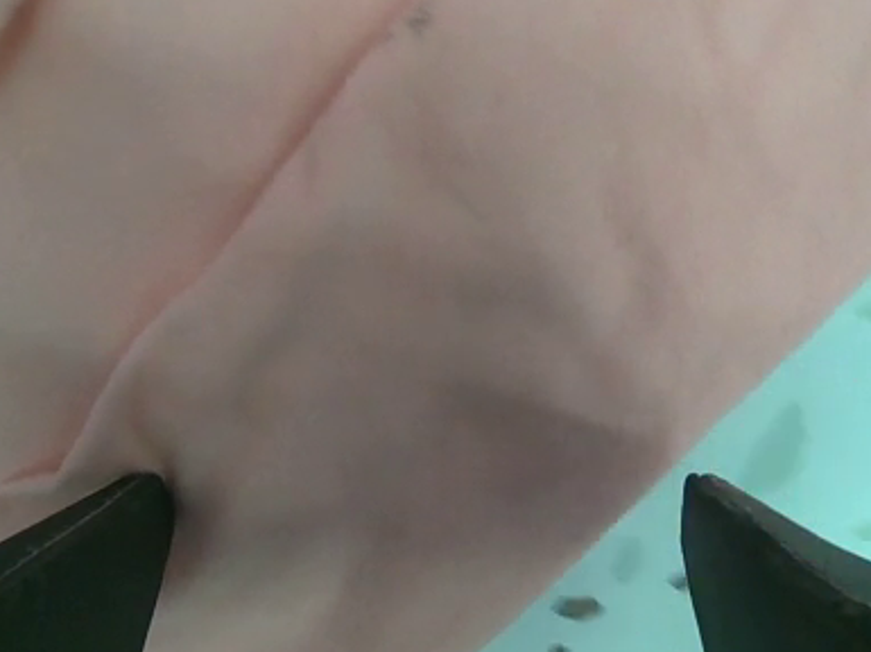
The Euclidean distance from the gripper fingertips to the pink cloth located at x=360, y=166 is 5 cm.
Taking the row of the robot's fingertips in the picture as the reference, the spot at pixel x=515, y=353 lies above it.
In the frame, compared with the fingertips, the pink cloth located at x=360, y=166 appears higher.
